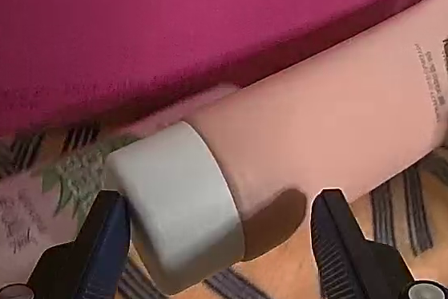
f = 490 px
Scanning the image column by column from left to right, which do you reach first, the white cap near <182, 213> or the pink tube? -> the white cap
If the arm on the image's right takes whichever of the two is further right, which does it take, the pink tube or the white cap near <182, 213>? -> the pink tube
Measuring in pixels up from the bottom edge of the photo, is the white cap near <182, 213> at a lesser height than the pink tube? -> yes
